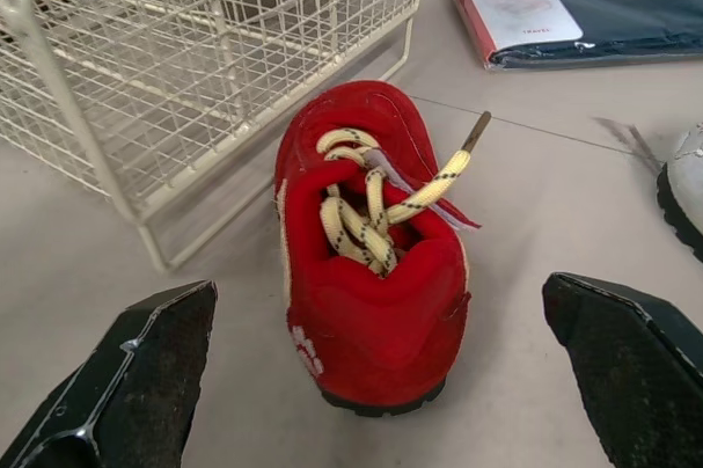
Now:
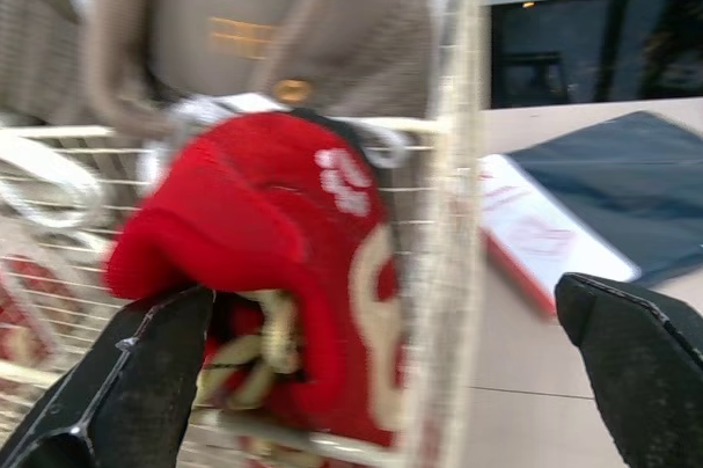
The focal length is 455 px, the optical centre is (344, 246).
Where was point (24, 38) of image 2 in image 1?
out of view
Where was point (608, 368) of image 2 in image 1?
on the gripper
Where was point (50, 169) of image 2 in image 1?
out of view
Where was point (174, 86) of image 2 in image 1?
out of view
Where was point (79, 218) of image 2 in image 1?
out of view
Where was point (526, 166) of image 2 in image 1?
out of view
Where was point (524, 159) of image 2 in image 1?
out of view
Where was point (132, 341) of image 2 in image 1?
on the gripper
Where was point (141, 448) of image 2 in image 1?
on the gripper
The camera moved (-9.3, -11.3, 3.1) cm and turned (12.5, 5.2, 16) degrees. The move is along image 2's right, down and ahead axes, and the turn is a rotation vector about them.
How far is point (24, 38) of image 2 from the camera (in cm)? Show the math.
Same point in image 1: out of view, so can't triangulate
Depth by eye ≈ 15.7 cm
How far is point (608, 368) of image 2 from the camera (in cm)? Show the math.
Same point in image 1: it moves with the camera, so can't triangulate
Depth by eye ≈ 8.2 cm
